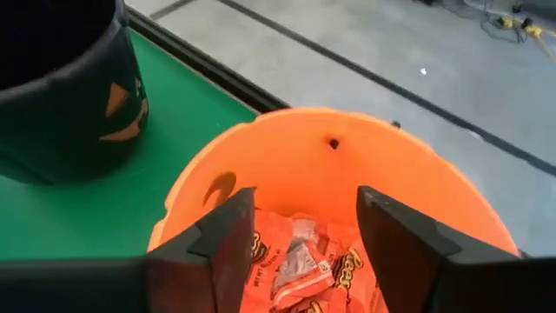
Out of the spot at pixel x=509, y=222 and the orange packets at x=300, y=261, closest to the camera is the orange packets at x=300, y=261.
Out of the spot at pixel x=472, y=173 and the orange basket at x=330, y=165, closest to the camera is the orange basket at x=330, y=165.
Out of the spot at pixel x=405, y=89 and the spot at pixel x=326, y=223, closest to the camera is the spot at pixel x=326, y=223.
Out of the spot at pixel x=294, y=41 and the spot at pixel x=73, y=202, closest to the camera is the spot at pixel x=73, y=202.
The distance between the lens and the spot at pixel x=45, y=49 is 29.1 cm.
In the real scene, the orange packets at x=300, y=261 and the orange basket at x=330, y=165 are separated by 8.2 cm, point to point.
